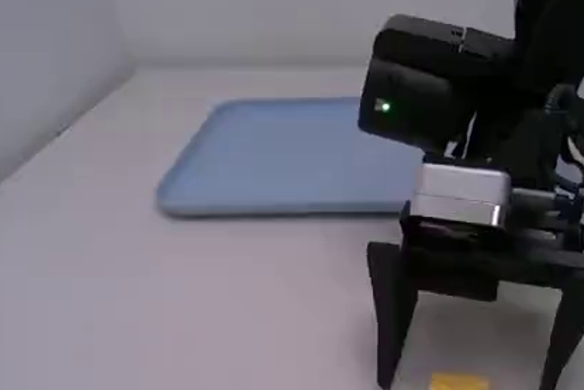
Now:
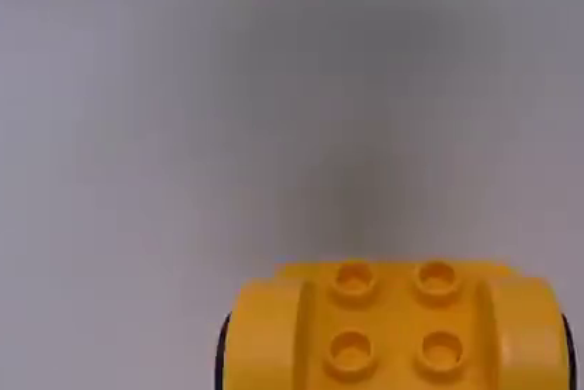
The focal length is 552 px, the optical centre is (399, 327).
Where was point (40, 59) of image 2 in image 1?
[261, 379]
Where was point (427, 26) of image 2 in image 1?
[478, 352]
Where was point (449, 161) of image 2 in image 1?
out of view
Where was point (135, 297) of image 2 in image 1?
out of view
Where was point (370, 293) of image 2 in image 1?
out of view
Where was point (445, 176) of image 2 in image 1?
out of view
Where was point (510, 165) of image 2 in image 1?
out of view
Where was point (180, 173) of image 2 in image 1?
out of view
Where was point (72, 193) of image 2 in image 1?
out of view
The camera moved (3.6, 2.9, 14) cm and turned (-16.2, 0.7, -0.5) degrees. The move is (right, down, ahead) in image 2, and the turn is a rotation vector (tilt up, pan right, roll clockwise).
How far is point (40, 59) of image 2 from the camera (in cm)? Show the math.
Match in image 1: (261, 379)
Lens distortion: small
Corrected for the turn = (261, 379) rotated by (16.2, -0.7, 0.5) degrees = (252, 220)
Shift in x = 252 - 40 = 212 px
Pixels from centre = 252 - 399 = -147 px
Depth = (focal length * move right - pixels from centre * move ahead) / shift = (552 * 3.6 - (-147) * 14) / 212 = (1987.2 - (-2058)) / 212 = 4045.2 / 212 = 19.1 cm
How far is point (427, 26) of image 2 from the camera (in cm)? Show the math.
Match in image 1: (478, 352)
Lens distortion: small
Corrected for the turn = (478, 352) rotated by (16.2, -0.7, 0.5) degrees = (474, 194)
Shift in y = 194 - 26 = 168 px
Pixels from centre = 194 - 327 = -133 px
Depth = (focal length * move down - pixels from centre * move ahead) / shift = (552 * 2.9 - (-133) * 14) / 168 = (1600.8 - (-1862)) / 168 = 3462.8 / 168 = 20.6 cm
